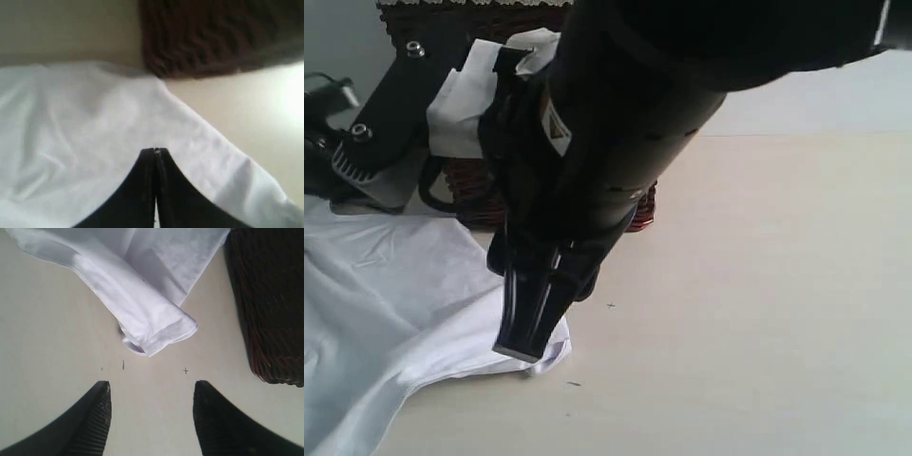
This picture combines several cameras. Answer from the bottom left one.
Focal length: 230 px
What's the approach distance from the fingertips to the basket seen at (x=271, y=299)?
~244 mm
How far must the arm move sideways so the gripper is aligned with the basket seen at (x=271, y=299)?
181 mm right
